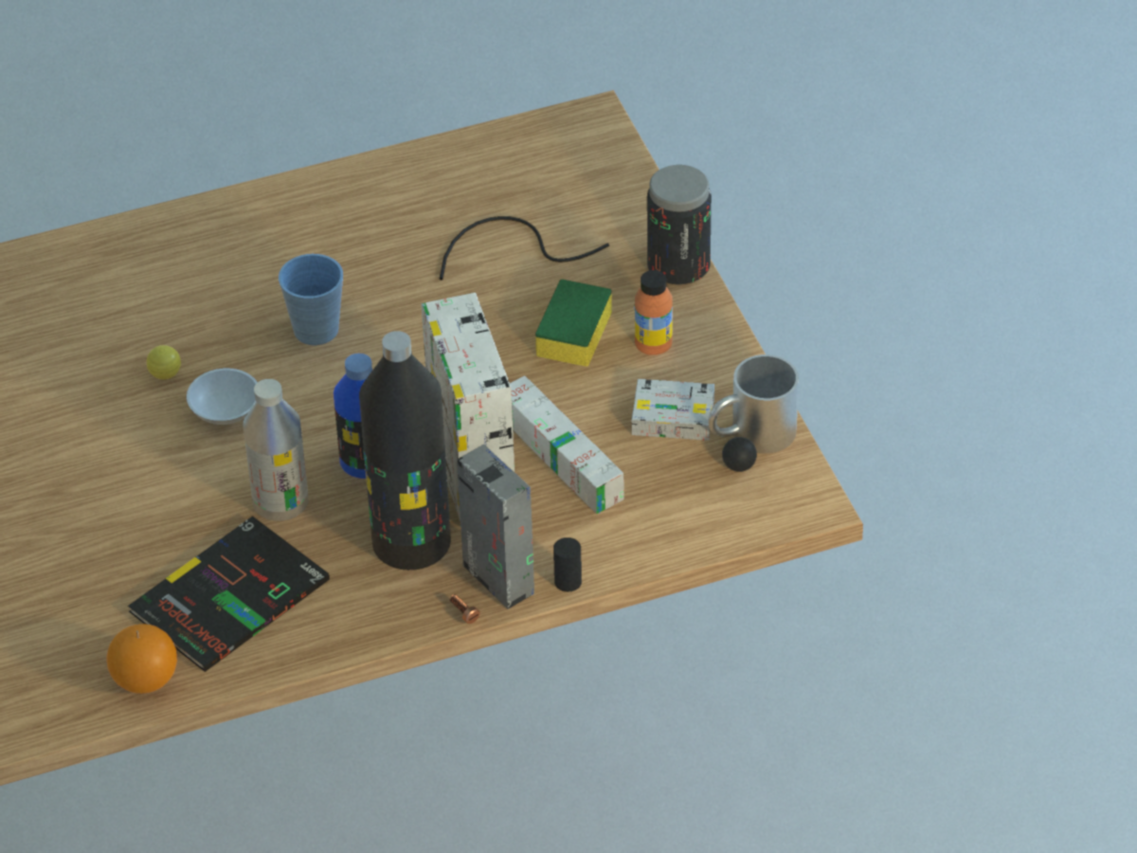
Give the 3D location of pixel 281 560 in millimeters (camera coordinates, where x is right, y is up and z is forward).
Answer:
(-317, -148, 3822)

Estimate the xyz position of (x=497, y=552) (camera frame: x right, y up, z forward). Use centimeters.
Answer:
(-7.6, -13.5, 372.7)

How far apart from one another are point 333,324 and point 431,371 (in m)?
0.251

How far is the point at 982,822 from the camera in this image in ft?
14.686

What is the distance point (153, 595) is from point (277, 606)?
0.138m

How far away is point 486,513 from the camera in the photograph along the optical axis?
370.4 cm

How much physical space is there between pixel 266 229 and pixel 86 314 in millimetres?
251

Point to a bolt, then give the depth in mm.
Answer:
[465,609], 3762 mm

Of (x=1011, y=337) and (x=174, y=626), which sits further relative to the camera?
(x=1011, y=337)

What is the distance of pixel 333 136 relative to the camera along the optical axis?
17.852 ft

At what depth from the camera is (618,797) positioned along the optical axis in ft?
14.814

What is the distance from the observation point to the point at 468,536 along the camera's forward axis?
3.773m

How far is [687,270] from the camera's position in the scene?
411.0cm

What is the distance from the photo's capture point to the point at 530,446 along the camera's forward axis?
394.8 cm

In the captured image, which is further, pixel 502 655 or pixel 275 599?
pixel 502 655

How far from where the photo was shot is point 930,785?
452.0cm

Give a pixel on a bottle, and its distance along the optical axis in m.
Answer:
(653, 314), 4.003 m

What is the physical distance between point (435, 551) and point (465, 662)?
88.5 centimetres

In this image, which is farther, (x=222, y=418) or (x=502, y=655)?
(x=502, y=655)
